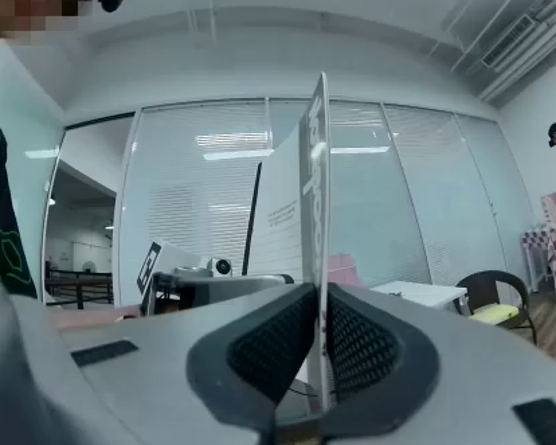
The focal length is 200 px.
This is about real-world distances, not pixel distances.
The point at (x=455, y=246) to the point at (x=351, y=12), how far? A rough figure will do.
About 252cm.

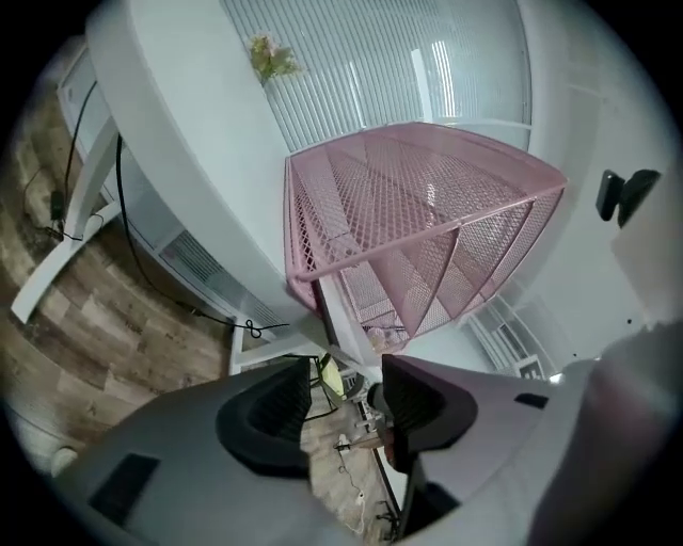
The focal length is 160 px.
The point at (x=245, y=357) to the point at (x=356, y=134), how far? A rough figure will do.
About 98cm.

